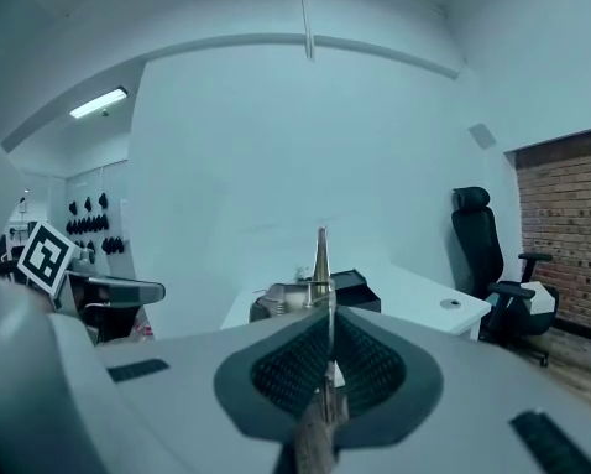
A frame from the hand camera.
<question>I'd like the distance from the camera to pixel <362, 281>. [centimetres]</question>
<answer>64.2 centimetres from the camera.</answer>
<question>Give me the range from the camera to pixel <425, 112>. [centimetres]</question>
<answer>The camera is 90.4 centimetres from pixel <425, 112>.</answer>
<question>Has pixel <401, 230> got more than 200 centimetres of space between it and the camera?</question>
<answer>No.</answer>
<question>the depth at pixel <167, 274>? [centimetres]</question>
<answer>Looks like 90.1 centimetres.</answer>
<question>Depth reading at pixel <492, 182>? [centimetres]</question>
<answer>94.8 centimetres from the camera.</answer>
<question>what is distance of pixel <334, 171> to the camera
[centimetres]</question>
<answer>It's about 90.9 centimetres away.</answer>
<question>What's the distance from my viewpoint to pixel <488, 176>? [centimetres]</question>
<answer>About 96.8 centimetres from the camera.</answer>
